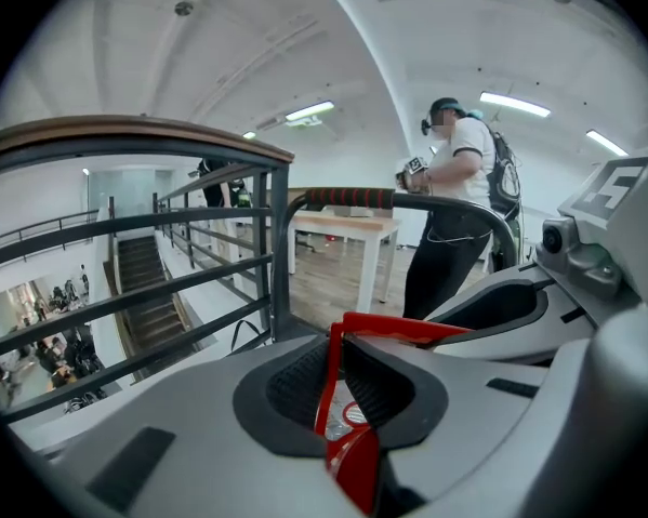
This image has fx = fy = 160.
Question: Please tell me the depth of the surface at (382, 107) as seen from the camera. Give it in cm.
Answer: Close to 147.3 cm.

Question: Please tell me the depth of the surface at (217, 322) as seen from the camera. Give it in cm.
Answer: Close to 49.5 cm.

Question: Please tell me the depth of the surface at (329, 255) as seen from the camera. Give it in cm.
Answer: Close to 277.1 cm.

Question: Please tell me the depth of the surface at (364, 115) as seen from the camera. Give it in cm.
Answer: Close to 291.9 cm.

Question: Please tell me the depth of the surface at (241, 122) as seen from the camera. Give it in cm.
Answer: Close to 377.2 cm.

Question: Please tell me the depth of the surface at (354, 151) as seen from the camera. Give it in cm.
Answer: Close to 378.5 cm.

